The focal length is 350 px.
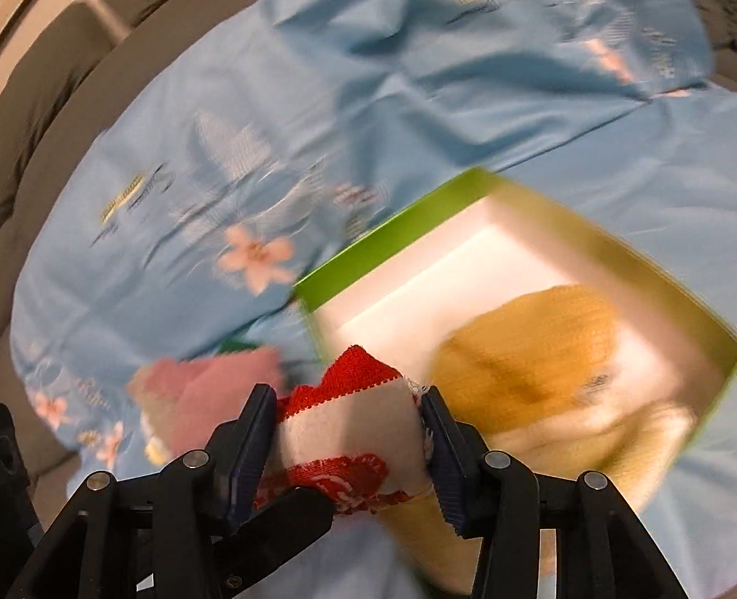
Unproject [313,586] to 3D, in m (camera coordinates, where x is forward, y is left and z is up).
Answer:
(0.189, 0.036, -0.212)

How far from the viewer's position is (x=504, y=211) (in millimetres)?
299

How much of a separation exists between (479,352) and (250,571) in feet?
0.51

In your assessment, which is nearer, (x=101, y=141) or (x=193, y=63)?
(x=193, y=63)

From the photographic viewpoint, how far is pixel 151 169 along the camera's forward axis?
13.43 inches

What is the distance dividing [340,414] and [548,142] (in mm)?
426

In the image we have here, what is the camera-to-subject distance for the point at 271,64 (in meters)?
0.29

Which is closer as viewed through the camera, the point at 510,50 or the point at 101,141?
the point at 510,50

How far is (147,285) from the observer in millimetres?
400

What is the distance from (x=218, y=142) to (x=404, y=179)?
0.734ft

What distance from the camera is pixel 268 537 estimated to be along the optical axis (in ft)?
0.24

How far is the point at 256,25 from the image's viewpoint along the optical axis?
280 millimetres

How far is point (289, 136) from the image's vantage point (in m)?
0.33

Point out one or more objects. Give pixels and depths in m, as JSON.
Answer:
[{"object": "light blue flowered bedsheet", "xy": [293, 105], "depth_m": 0.313}, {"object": "yellow knitted cloth", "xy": [535, 358], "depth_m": 0.160}]

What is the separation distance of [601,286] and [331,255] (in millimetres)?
296

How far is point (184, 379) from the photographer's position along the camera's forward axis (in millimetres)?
314

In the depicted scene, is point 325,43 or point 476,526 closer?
point 476,526

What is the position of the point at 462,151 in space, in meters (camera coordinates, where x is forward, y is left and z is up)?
(0.392, -0.118, 0.182)
